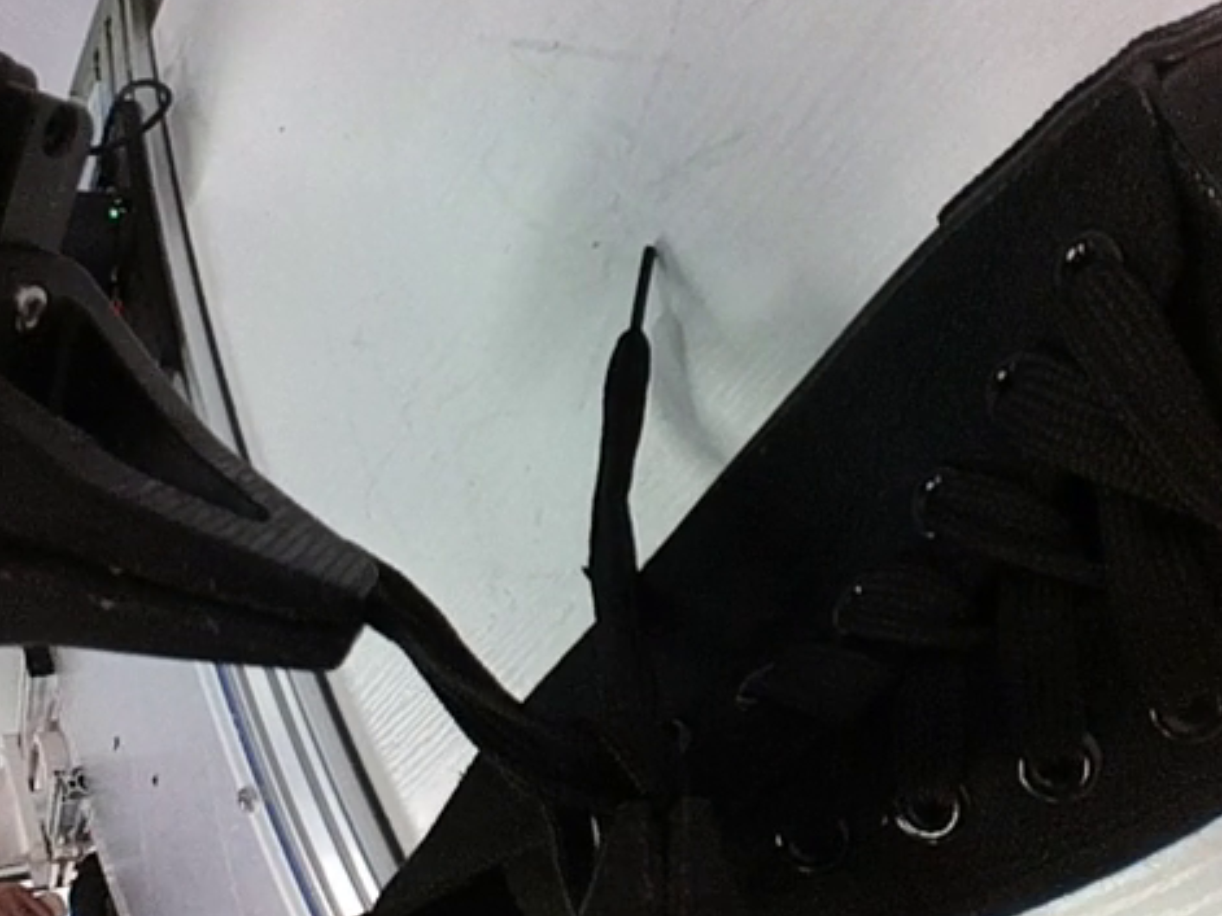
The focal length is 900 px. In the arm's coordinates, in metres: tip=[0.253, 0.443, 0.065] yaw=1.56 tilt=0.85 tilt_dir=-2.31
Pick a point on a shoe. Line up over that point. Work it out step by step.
Shoe: pixel (1142, 494)
Where the gripper would land: (757, 792)
Error right in the picture ≈ 0.045 m
Error up in the picture ≈ 0.038 m
Picture right, in the arm's axes = (cos(yaw), sin(yaw)) = (cos(1.56), sin(1.56)) = (0.011, 1.000)
Picture up, in the arm's axes = (-sin(yaw), cos(yaw)) = (-1.000, 0.011)
Move = error right * picture right + error up * picture up = 0.045 * (0.011, 1.000) + 0.038 * (-1.000, 0.011) = (-0.038, 0.045) m
Target = tip + move = (0.253, 0.443) + (-0.038, 0.045) = (0.215, 0.488) m
Distance to move = sqrt((-0.038)^2 + 0.045^2) = 0.059 m
Lined up to begin with (within 0.02 m)? 0.059 >= 0.02, so no
